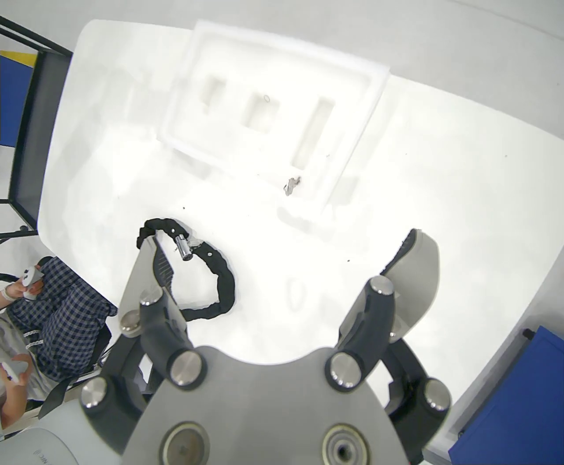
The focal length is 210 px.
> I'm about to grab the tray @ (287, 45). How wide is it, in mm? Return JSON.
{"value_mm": 196}
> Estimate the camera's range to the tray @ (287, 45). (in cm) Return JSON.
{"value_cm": 28.2}
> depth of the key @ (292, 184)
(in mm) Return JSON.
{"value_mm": 296}
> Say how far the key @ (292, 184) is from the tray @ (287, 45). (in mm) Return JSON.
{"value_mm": 196}
